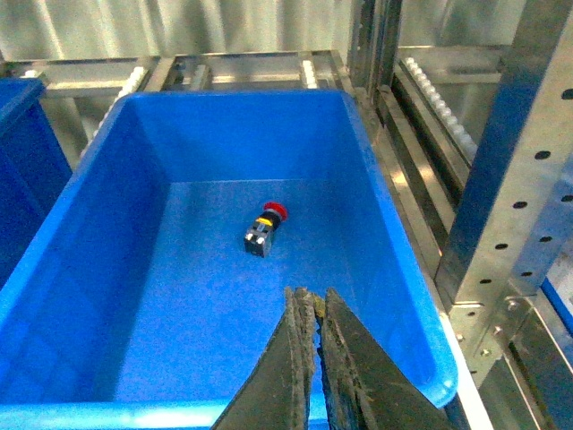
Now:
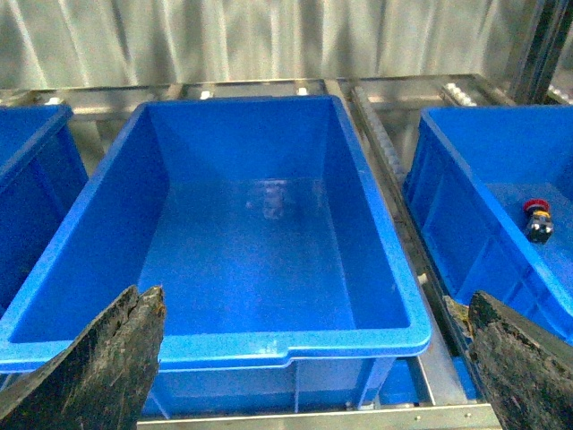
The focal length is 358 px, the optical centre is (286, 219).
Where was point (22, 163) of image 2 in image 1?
out of view
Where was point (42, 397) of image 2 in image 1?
on the gripper
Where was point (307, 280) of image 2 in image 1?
hidden
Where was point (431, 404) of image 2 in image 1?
out of view
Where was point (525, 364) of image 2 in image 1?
on the gripper
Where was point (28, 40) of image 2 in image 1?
out of view
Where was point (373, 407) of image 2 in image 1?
out of view
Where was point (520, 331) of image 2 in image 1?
on the gripper
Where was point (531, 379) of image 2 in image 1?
on the gripper
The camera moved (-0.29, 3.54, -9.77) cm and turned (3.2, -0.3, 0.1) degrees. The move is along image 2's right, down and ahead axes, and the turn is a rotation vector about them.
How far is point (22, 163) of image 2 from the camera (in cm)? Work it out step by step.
Same point in image 1: out of view, so can't triangulate
Depth by eye ≈ 52.1 cm
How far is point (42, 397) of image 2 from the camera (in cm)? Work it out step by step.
Same point in image 1: it moves with the camera, so can't triangulate
Depth by eye ≈ 6.2 cm
